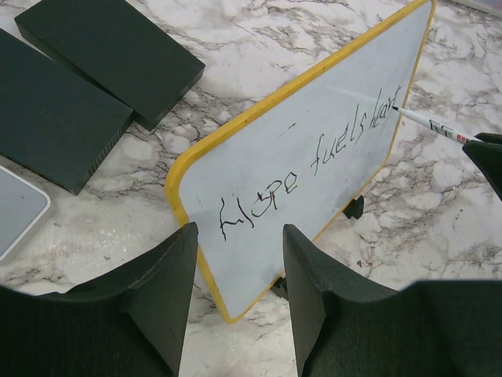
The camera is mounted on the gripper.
Poking the marker at (441,129) so it moves away from the image's vertical centre line: right or left side? left
If I rotate the picture 270 degrees clockwise, is the gripper above or below the marker at (441,129)? below
